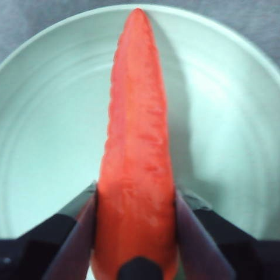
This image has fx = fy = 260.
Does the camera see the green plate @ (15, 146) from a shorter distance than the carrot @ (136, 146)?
no

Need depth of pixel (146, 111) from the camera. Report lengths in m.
0.122 meters

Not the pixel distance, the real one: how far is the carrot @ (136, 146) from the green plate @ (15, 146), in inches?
4.0 inches

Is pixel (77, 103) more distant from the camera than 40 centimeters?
no

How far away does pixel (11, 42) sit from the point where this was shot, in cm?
20.8 centimeters

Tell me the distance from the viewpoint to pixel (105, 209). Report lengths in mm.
111 millimeters

